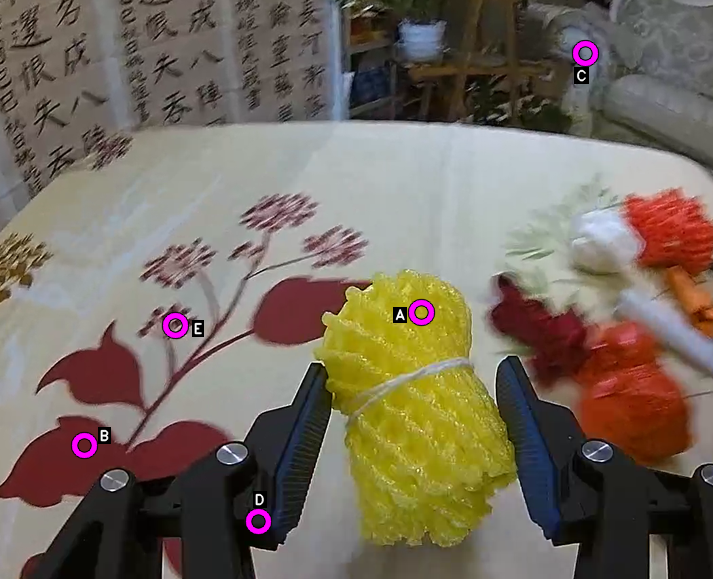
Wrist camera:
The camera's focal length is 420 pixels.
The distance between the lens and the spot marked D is 64 mm.
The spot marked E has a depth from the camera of 233 mm.
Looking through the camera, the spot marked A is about 115 mm away.
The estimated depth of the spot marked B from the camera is 171 mm.
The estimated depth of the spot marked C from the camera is 1329 mm.
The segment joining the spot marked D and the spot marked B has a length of 170 mm.
